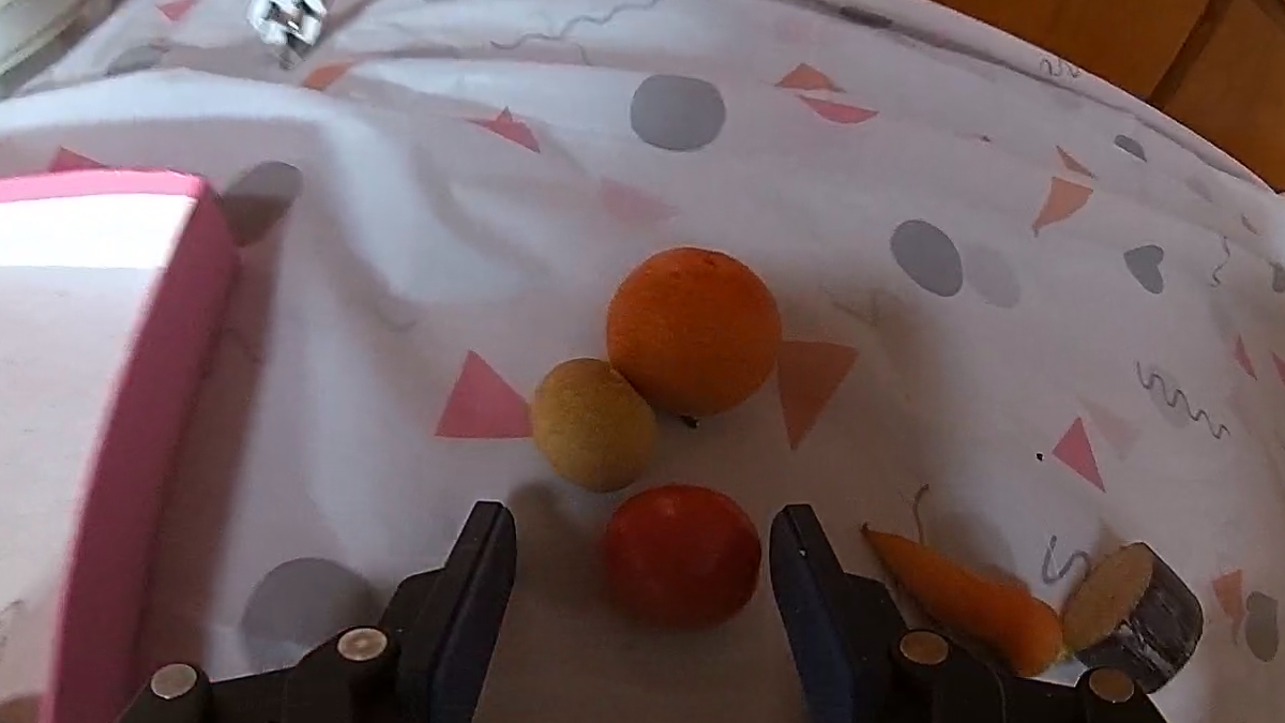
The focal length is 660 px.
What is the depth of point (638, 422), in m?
0.132
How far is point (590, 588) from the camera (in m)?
0.126
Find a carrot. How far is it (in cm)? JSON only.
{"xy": [999, 615], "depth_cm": 12.5}
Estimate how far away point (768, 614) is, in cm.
13.1
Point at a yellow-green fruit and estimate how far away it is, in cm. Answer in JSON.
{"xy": [594, 431], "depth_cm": 12.9}
